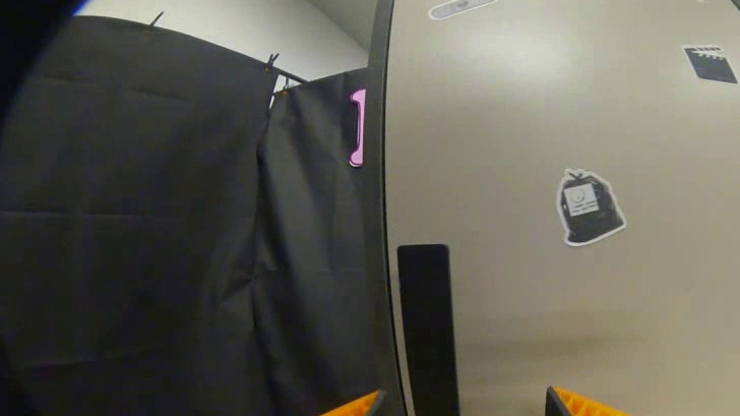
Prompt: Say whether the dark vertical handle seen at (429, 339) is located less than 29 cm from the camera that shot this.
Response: yes

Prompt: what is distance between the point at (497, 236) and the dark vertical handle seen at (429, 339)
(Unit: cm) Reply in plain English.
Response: My estimate is 9.4 cm.

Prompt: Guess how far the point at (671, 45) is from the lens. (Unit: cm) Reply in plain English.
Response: Depth: 15.0 cm.

